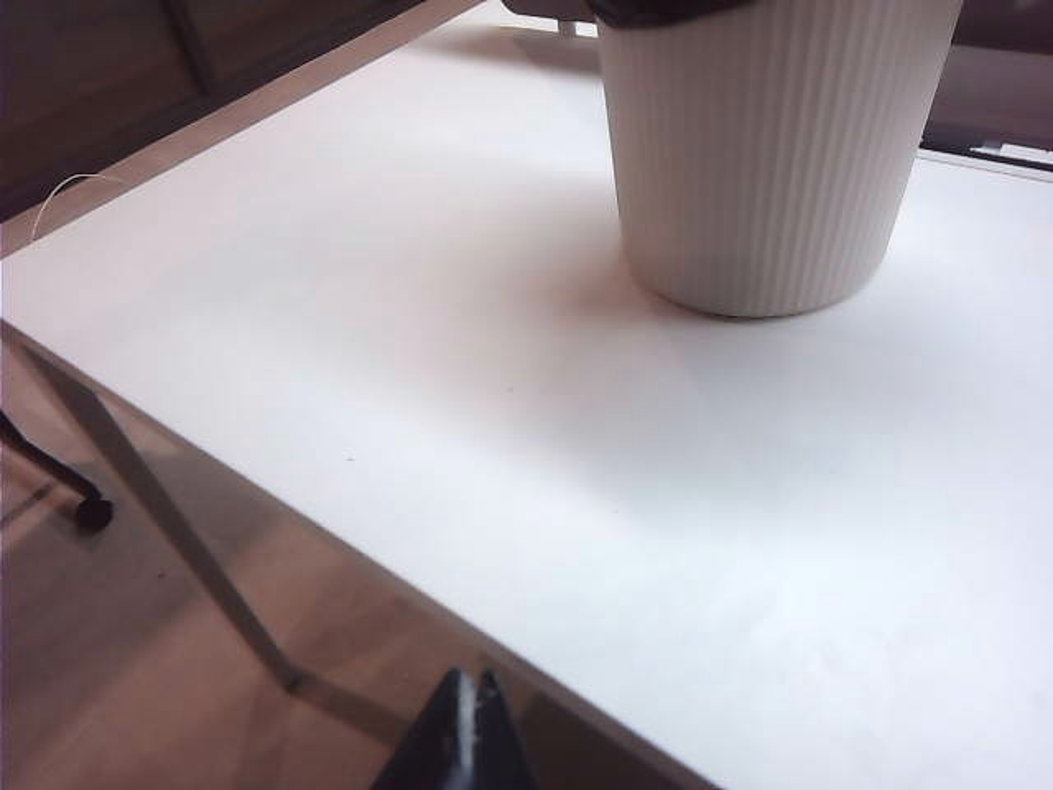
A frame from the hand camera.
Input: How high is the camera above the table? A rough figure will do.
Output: 0.34 m
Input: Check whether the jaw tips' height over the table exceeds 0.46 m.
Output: No
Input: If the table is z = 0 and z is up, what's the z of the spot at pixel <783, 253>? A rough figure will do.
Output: 0.06 m
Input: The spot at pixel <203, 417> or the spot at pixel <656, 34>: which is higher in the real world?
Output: The spot at pixel <656, 34>
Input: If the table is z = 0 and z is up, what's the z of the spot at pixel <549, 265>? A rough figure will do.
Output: 0.00 m
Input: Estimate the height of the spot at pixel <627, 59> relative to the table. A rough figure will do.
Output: 0.18 m
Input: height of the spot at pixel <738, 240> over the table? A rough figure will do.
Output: 0.07 m
